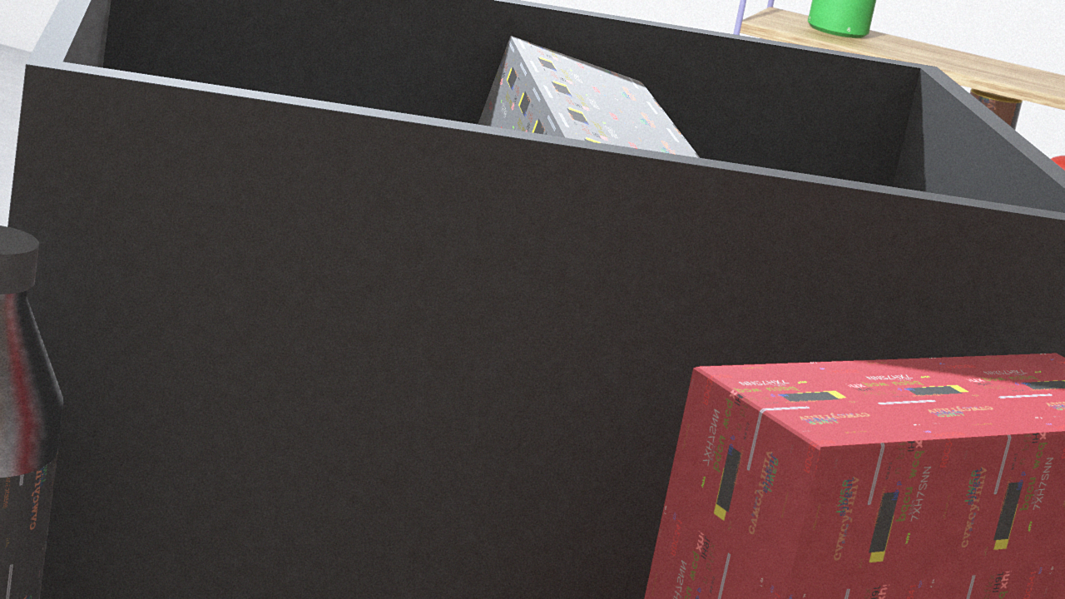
<question>How far is the surface at (728, 367) located from the surface at (4, 381) (cm)? Answer in JSON.</question>
<answer>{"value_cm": 22.3}</answer>
<question>Which object lies further away from the lens, the surface at (284, 4) or the surface at (4, 381)? Answer in JSON.</question>
<answer>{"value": "surface at (284, 4)"}</answer>
<question>Not the pixel distance, the real one: how far is the surface at (71, 559) from the surface at (284, 4) (cm)? Answer in JSON.</question>
<answer>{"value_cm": 29.8}</answer>
<question>How far from the camera would you say the surface at (57, 543) is (cm)? Answer in JSON.</question>
<answer>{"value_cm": 76.8}</answer>
<question>distance camera the surface at (664, 473)
I need it in cm. Answer in JSON.</question>
<answer>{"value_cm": 78.2}</answer>
<question>130 cm: is the surface at (497, 334) farther than that from the camera? Answer in JSON.</question>
<answer>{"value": false}</answer>
<question>From the camera, how far is the surface at (71, 559) (cm)? Answer in JSON.</question>
<answer>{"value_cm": 77.1}</answer>
